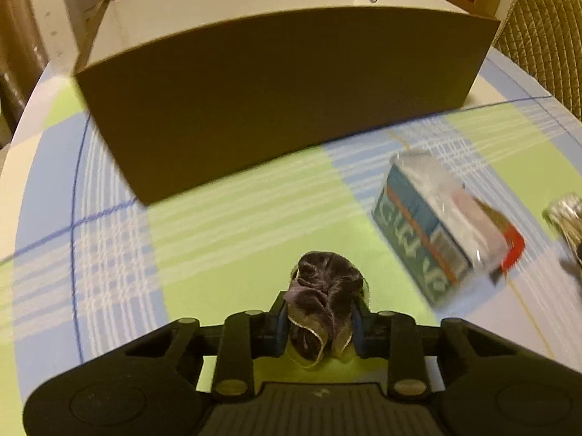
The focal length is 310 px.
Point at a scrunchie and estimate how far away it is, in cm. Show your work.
Pixel: (325, 293)
Opposite edges: (303, 358), (339, 254)
Size in the image = sqrt((339 - 303)^2 + (358 - 254)^2) = 110 px
True size: about 5.4 cm
Depth = focal length * true size / size in the image = 310 * 5.4 / 110 = 15.2 cm
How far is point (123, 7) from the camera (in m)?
0.225
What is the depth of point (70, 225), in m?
0.184
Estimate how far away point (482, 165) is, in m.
0.255
